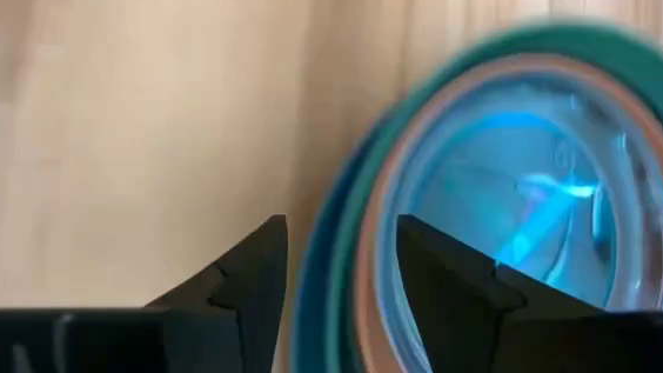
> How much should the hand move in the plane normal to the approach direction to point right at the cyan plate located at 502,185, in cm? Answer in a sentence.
You'd move 8.3 cm right and 2.0 cm down.
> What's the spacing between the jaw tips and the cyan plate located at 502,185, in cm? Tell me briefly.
My estimate: 11.4 cm.
